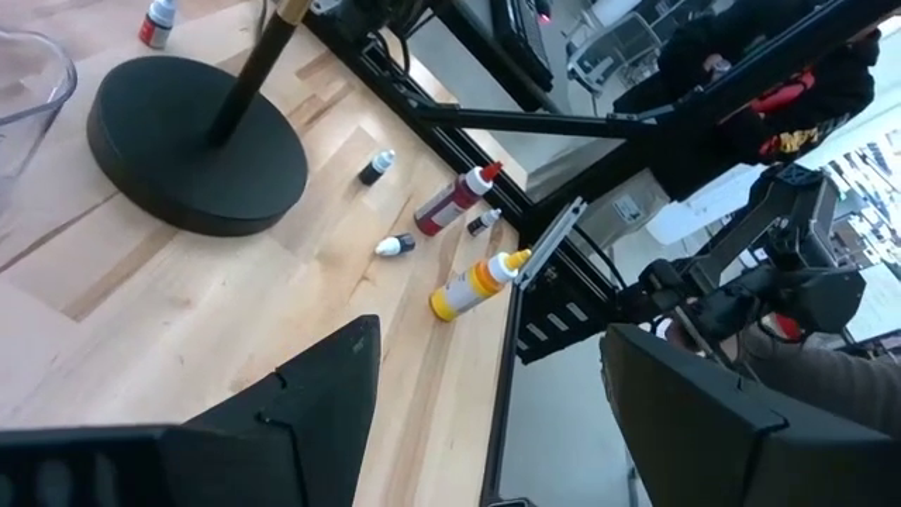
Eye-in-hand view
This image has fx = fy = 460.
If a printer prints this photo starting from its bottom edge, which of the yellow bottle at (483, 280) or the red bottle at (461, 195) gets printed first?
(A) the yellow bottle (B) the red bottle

(A)

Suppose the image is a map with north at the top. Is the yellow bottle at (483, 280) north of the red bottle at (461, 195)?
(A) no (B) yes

(A)

